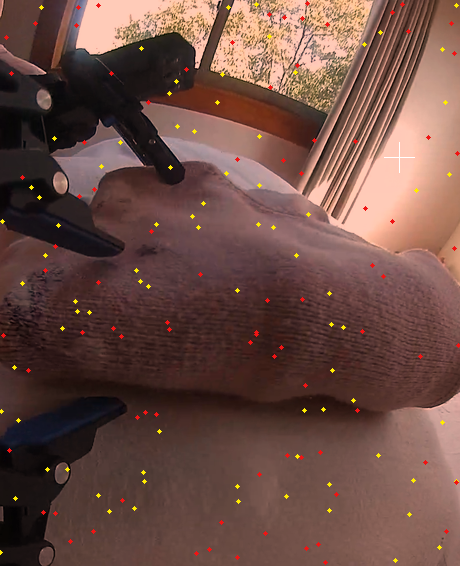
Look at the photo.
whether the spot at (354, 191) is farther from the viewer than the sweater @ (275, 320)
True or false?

true

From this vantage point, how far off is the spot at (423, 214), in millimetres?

1660

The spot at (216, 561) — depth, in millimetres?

69

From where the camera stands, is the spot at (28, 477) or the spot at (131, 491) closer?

spot at (28, 477)

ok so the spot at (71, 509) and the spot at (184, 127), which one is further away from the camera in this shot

spot at (184, 127)

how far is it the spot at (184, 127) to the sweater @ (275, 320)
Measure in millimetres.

1420

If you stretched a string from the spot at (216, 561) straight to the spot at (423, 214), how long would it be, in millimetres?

2126

